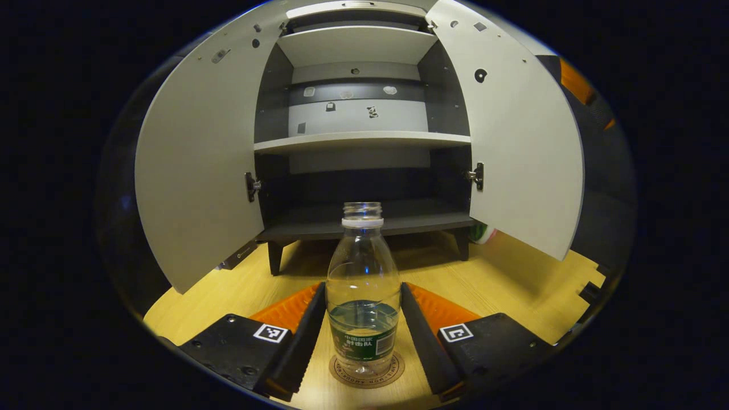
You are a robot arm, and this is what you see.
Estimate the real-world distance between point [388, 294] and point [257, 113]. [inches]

17.3 in

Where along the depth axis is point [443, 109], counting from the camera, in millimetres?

434 mm

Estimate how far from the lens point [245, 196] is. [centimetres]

27.4 cm

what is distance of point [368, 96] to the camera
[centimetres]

52.9 cm

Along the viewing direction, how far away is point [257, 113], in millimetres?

302 mm

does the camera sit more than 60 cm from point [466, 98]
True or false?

false

